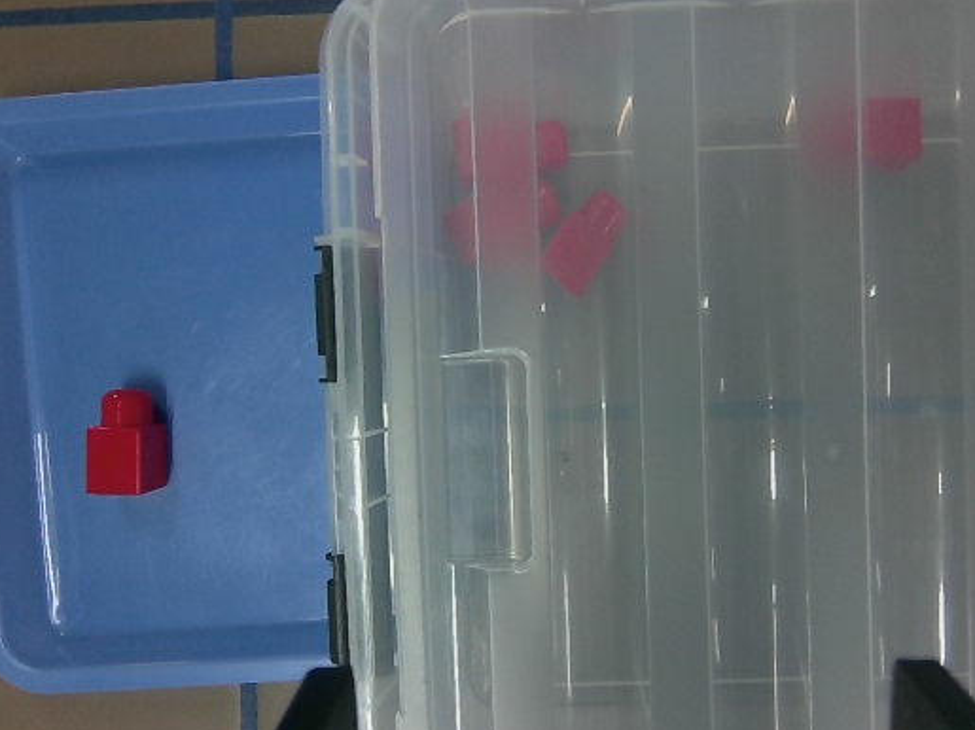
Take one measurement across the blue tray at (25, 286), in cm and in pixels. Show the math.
True size: about 33.4 cm
Opposite edges: (128, 90), (143, 689)
Size in the image = sqrt((143 - 128)^2 + (689 - 90)^2) = 599 px
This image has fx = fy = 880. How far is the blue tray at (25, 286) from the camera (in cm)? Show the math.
Distance from the camera = focal length * true size / size in the image = 880 * 33.4 / 599 = 49.1 cm
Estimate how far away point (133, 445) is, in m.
0.49
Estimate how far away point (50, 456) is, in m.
0.51
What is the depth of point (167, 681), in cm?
49.1
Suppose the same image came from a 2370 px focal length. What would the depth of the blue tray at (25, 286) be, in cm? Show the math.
Distance from the camera = focal length * true size / size in the image = 2370 * 33.4 / 599 = 132.2 cm
